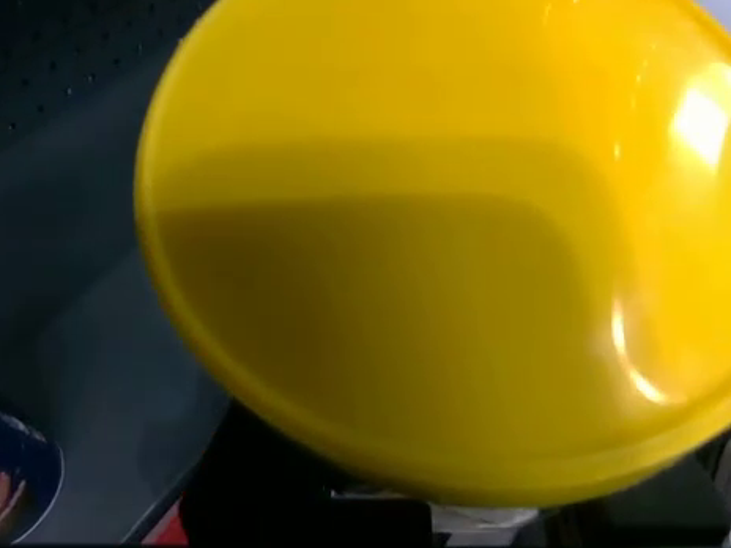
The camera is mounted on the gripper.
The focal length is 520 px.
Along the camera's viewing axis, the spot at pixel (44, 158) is 16.3 inches out.
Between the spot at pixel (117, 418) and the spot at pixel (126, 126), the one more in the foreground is the spot at pixel (117, 418).
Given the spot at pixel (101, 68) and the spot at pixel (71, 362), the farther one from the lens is the spot at pixel (101, 68).
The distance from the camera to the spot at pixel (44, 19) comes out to 15.4 inches.
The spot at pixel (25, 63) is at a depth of 15.6 inches.
